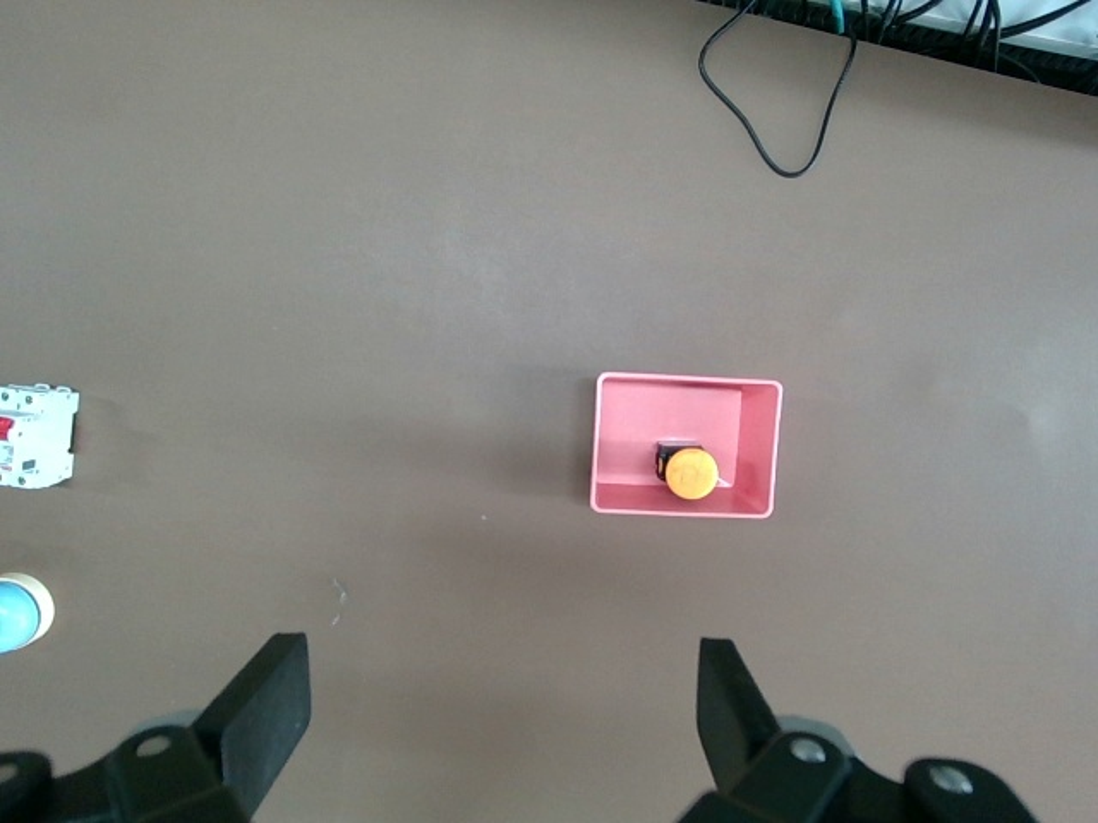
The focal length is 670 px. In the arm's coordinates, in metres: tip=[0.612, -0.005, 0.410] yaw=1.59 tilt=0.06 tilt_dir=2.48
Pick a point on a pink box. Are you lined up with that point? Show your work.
Pink box: pixel (642, 410)
Spot straight below the gripper: (517, 451)
Error right in the image ≈ 0.109 m
Error up in the image ≈ 0.034 m
Image right, in the arm's axes = (cos(yaw), sin(yaw)) = (cos(1.59), sin(1.59)) = (-0.019, 1.000)
Image up, in the arm's axes = (-sin(yaw), cos(yaw)) = (-1.000, -0.019)
Move = error right × image right + error up × image up = 0.109 × (-0.019, 1.000) + 0.034 × (-1.000, -0.019) = (-0.036, 0.108) m
Goal = tip + move = (0.612, -0.005) + (-0.036, 0.108) = (0.576, 0.103) m
Distance to move = √((-0.036)² + 0.108²) = 0.114 m
Lined up (within 0.02 m)? 0.114 ≥ 0.02, so no
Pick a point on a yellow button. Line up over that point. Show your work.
Yellow button: pixel (692, 475)
Spot straight below the gripper: (517, 451)
Error right in the image ≈ 0.131 m
Error up in the image ≈ -0.010 m
Image right, in the arm's axes = (cos(yaw), sin(yaw)) = (cos(1.59), sin(1.59)) = (-0.019, 1.000)
Image up, in the arm's axes = (-sin(yaw), cos(yaw)) = (-1.000, -0.019)
Move = error right × image right + error up × image up = 0.131 × (-0.019, 1.000) + (-0.010) × (-1.000, -0.019) = (0.008, 0.131) m
Goal = tip + move = (0.612, -0.005) + (0.008, 0.131) = (0.620, 0.126) m
Distance to move = √(0.008² + 0.131²) = 0.131 m
Lined up already (within 0.02 m)? 0.131 ≥ 0.02, so no
